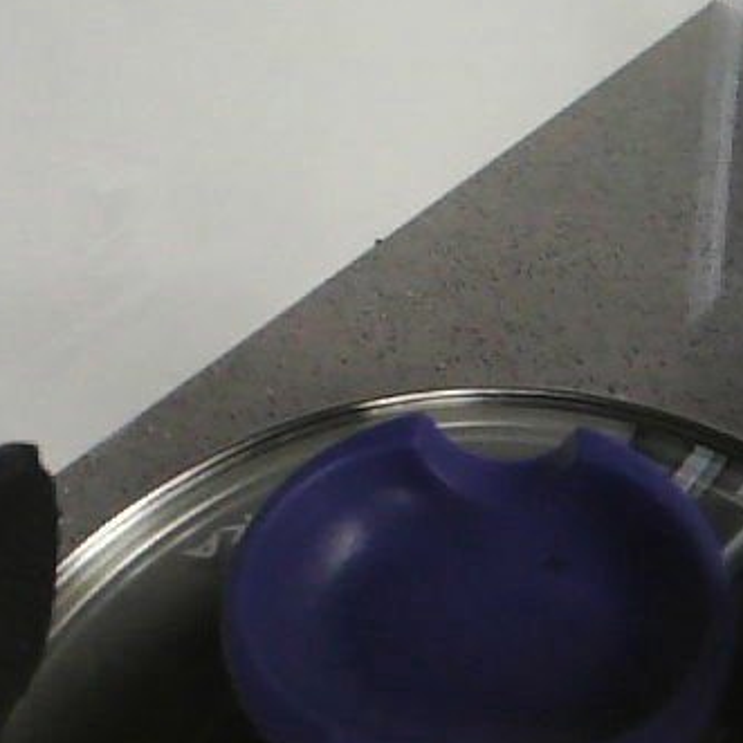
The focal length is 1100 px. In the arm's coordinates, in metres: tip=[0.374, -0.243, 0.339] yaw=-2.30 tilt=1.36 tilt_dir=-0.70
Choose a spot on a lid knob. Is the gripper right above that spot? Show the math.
Lid knob: pixel (479, 609)
Spot straight below the gripper: (468, 704)
Gap right in the picture ≈ 0.001 m
Gap up in the picture ≈ 0.012 m
Picture right, in the arm's axes = (cos(yaw), sin(yaw)) = (cos(-2.30), sin(-2.30)) = (-0.666, -0.746)
Picture up, in the arm's axes = (-sin(yaw), cos(yaw)) = (0.746, -0.666)
Move = gap right * picture right + gap up * picture up = 0.001 * (-0.666, -0.746) + 0.012 * (0.746, -0.666) = (0.008, -0.009) m
New position = tip + move = (0.374, -0.243) + (0.008, -0.009) = (0.382, -0.252) m
Length of the move = sqrt(0.008^2 + (-0.009)^2) = 0.012 m
Lined up (within 0.02 m)? 0.012 < 0.02, so yes
